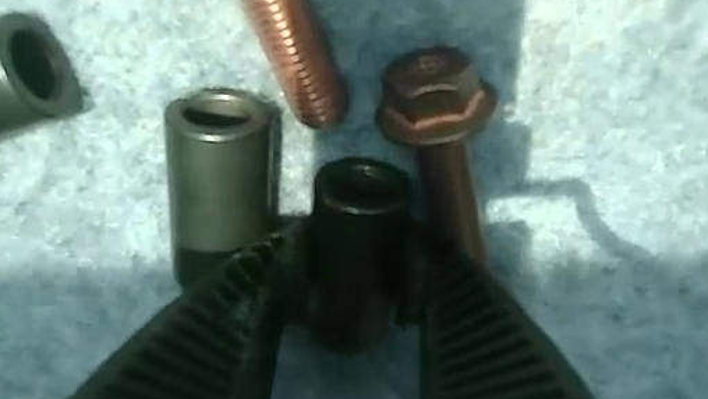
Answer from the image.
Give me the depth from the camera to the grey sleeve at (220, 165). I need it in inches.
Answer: 4.0
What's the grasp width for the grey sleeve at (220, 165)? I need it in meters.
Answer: 0.018
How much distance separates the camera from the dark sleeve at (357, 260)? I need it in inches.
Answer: 4.3
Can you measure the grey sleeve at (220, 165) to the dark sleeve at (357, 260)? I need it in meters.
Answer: 0.029
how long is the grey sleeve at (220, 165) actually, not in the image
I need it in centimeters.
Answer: 3.1
